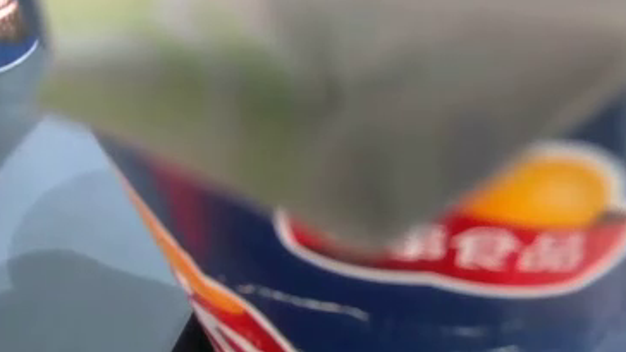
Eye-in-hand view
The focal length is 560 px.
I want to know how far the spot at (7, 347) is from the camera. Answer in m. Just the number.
0.229

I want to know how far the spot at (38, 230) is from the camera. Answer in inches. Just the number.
10.3

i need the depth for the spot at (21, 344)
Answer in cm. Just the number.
23.1

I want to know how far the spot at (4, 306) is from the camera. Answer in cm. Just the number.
23.8

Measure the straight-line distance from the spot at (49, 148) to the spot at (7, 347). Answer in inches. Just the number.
3.9

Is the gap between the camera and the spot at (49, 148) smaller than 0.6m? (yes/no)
yes

